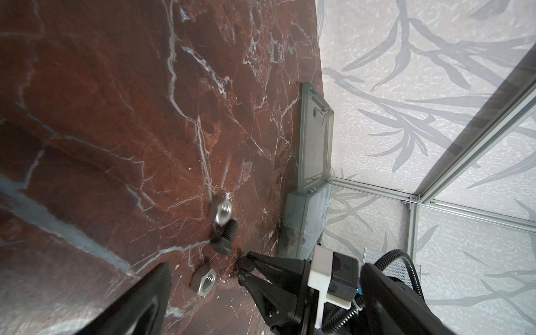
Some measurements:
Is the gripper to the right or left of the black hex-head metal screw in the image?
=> right
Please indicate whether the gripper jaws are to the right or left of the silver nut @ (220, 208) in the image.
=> right
